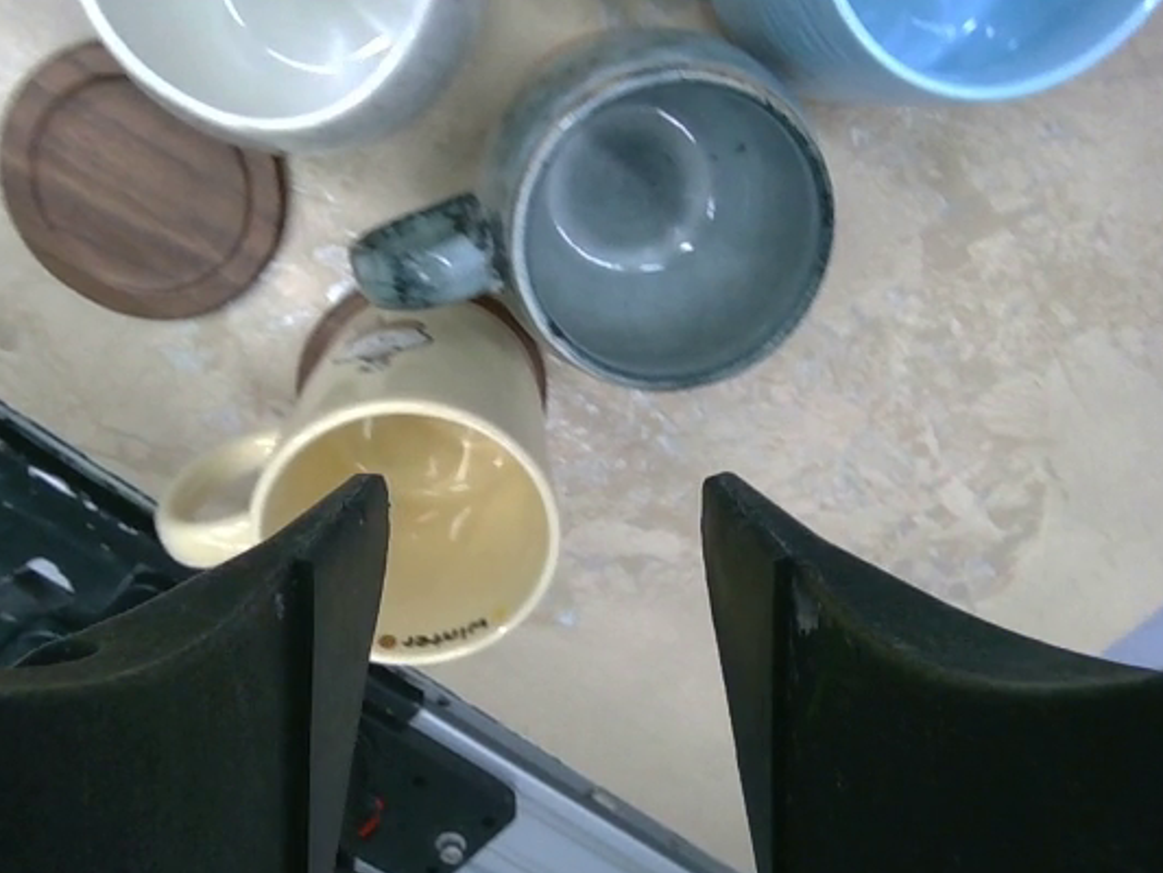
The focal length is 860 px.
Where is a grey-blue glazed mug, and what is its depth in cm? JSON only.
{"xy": [646, 212], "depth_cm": 28.5}
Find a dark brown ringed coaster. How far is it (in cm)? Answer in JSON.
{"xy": [147, 212], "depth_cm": 27.9}
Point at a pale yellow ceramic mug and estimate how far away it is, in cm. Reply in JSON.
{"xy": [422, 398], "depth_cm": 21.1}
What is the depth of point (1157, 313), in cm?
32.8
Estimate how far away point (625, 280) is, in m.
0.289
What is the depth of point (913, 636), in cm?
7.7
